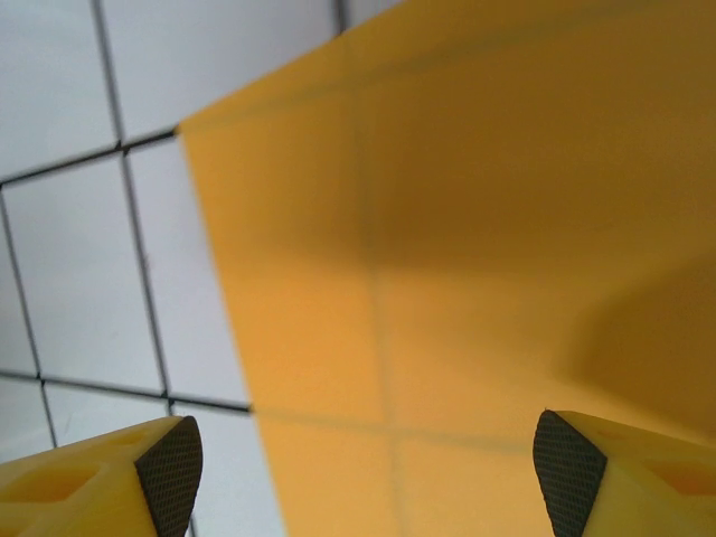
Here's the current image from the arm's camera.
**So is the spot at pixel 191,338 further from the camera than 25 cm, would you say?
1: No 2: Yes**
1

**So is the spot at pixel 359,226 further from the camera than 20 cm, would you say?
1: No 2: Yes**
1

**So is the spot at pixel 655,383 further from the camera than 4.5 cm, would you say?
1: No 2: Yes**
2

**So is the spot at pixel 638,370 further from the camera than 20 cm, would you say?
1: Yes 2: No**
2

